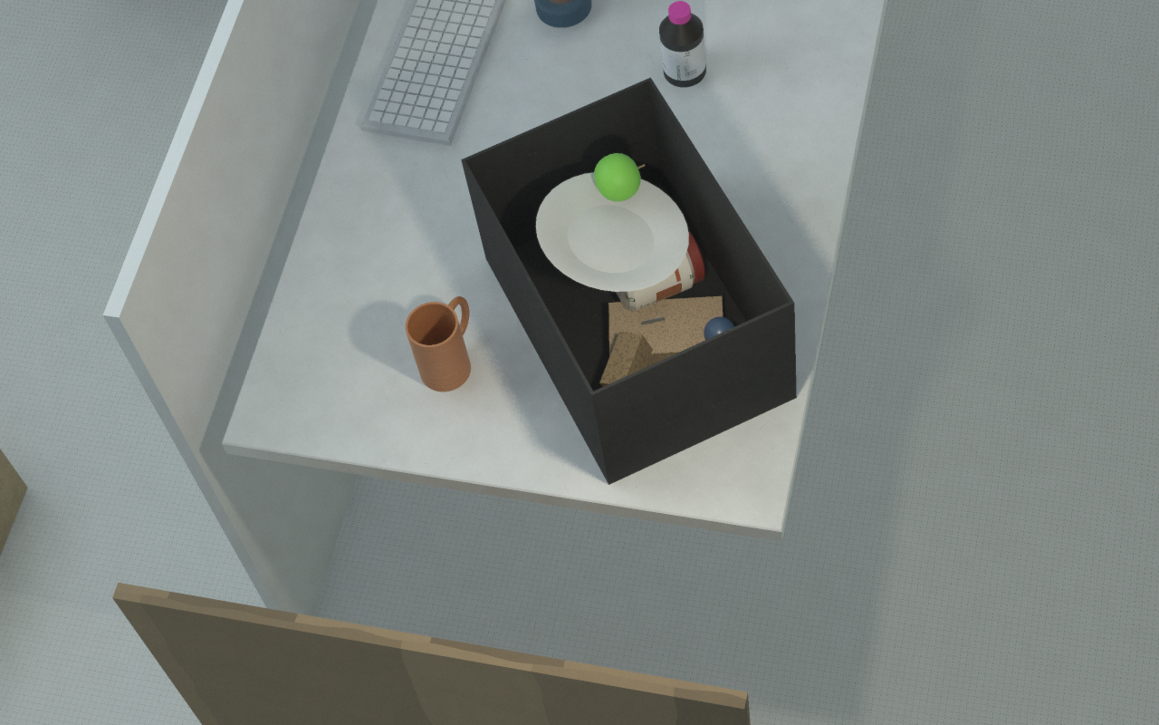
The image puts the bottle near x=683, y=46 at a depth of 9.0 ft.
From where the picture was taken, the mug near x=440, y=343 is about 8.3 ft away.
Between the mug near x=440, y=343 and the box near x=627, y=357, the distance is 0.8 ft.
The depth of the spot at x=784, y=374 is 8.2 ft.
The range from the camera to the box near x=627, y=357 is 8.2 ft.
